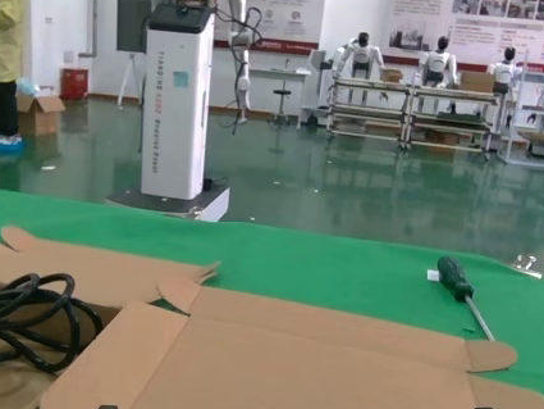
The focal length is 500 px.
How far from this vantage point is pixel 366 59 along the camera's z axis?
6046mm

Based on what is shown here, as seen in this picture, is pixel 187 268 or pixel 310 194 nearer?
pixel 187 268

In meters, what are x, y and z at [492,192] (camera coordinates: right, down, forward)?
(1.933, -0.101, 4.451)

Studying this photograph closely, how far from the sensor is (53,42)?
6367 millimetres

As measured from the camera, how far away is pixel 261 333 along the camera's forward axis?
479mm

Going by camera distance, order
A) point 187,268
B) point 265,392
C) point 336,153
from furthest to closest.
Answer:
point 336,153, point 187,268, point 265,392

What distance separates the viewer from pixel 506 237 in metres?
3.428

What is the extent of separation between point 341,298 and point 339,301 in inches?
0.50

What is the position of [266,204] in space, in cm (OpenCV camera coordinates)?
(-3.9, 0.0, 363.5)

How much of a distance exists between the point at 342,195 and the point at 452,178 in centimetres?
143.5

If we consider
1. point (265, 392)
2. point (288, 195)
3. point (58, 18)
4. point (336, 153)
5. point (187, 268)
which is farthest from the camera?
point (58, 18)

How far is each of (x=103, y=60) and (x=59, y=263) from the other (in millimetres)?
6864

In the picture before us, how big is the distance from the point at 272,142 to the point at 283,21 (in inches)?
72.51

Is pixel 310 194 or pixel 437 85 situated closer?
pixel 310 194

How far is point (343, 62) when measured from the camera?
6052mm

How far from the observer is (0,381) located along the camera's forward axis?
0.401 metres

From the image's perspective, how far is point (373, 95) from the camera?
6100 millimetres

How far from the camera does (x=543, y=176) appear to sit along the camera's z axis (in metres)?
5.280

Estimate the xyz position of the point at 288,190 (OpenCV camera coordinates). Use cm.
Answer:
(12.9, -11.1, 399.3)

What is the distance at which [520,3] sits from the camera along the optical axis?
5995 mm

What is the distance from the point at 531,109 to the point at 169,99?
4762 mm

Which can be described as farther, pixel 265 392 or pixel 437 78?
pixel 437 78

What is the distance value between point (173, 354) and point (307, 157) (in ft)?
15.472
